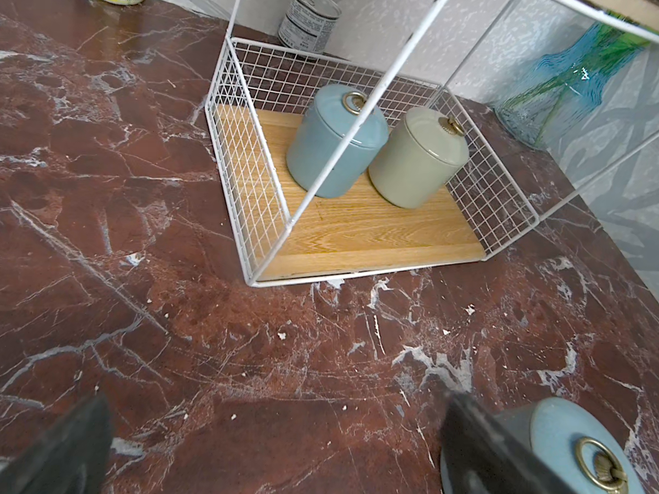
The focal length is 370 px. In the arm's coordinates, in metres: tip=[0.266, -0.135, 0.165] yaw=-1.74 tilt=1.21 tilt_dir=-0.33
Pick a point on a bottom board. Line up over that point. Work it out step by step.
Bottom board: pixel (353, 232)
Spot straight below the gripper: (167, 482)
Gap right in the image: about 0.142 m
Gap up in the image: about 0.193 m
Image right, in the arm's axes = (cos(yaw), sin(yaw)) = (cos(-1.74), sin(-1.74)) = (-0.168, -0.986)
Image up, in the arm's axes = (-sin(yaw), cos(yaw)) = (0.986, -0.168)
Move = gap right * image right + gap up * image up = 0.142 * (-0.168, -0.986) + 0.193 * (0.986, -0.168) = (0.166, -0.172) m
New position = tip + move = (0.266, -0.135) + (0.166, -0.172) = (0.432, -0.307) m
Length of the move = sqrt(0.166^2 + (-0.172)^2) = 0.239 m
Already lined up (within 0.02 m)? 0.239 >= 0.02, so no
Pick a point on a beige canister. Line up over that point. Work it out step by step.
Beige canister: pixel (416, 164)
Spot straight below the gripper: (167, 482)
Gap right in the image: about 0.180 m
Gap up in the image: about 0.237 m
Image right, in the arm's axes = (cos(yaw), sin(yaw)) = (cos(-1.74), sin(-1.74)) = (-0.168, -0.986)
Image up, in the arm's axes = (-sin(yaw), cos(yaw)) = (0.986, -0.168)
Move = gap right * image right + gap up * image up = 0.180 * (-0.168, -0.986) + 0.237 * (0.986, -0.168) = (0.203, -0.217) m
New position = tip + move = (0.266, -0.135) + (0.203, -0.217) = (0.469, -0.352) m
Length of the move = sqrt(0.203^2 + (-0.217)^2) = 0.297 m
Already lined up (within 0.02 m)? 0.297 >= 0.02, so no
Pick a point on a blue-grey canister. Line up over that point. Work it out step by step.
Blue-grey canister: pixel (339, 102)
Spot straight below the gripper: (167, 482)
Gap right in the image: about 0.083 m
Gap up in the image: about 0.246 m
Image right, in the arm's axes = (cos(yaw), sin(yaw)) = (cos(-1.74), sin(-1.74)) = (-0.168, -0.986)
Image up, in the arm's axes = (-sin(yaw), cos(yaw)) = (0.986, -0.168)
Move = gap right * image right + gap up * image up = 0.083 * (-0.168, -0.986) + 0.246 * (0.986, -0.168) = (0.229, -0.123) m
New position = tip + move = (0.266, -0.135) + (0.229, -0.123) = (0.495, -0.258) m
Length of the move = sqrt(0.229^2 + (-0.123)^2) = 0.260 m
Already lined up (within 0.02 m)? 0.260 >= 0.02, so no
